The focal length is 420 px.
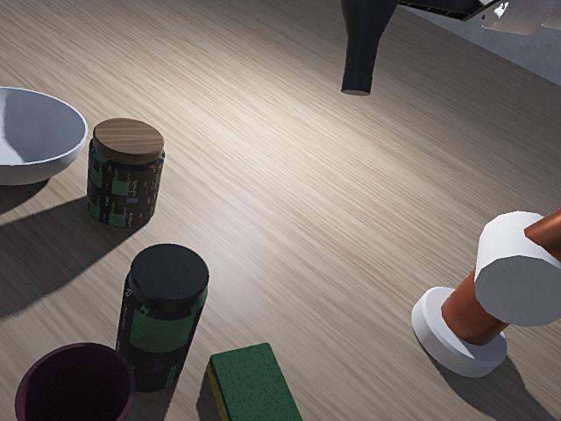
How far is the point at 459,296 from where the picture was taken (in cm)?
51.8

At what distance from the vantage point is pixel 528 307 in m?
0.45

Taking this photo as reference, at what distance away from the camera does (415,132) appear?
1102 mm

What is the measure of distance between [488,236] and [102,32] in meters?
0.90

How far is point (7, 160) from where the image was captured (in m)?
0.55

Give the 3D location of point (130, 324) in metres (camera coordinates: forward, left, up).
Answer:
(0.327, 0.118, -0.090)

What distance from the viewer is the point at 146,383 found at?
370mm

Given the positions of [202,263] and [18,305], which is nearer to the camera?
[202,263]

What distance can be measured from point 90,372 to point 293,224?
388 millimetres

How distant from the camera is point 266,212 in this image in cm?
64.4

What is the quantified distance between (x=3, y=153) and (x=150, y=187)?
0.733ft

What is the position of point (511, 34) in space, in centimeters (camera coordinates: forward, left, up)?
(242.2, -134.2, 102.1)

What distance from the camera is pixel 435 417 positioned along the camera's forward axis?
46.6 cm

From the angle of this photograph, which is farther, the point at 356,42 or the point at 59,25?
the point at 59,25

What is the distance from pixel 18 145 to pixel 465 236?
2.460 ft

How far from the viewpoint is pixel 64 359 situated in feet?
0.93

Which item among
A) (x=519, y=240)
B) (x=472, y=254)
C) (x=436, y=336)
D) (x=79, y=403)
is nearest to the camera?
(x=79, y=403)
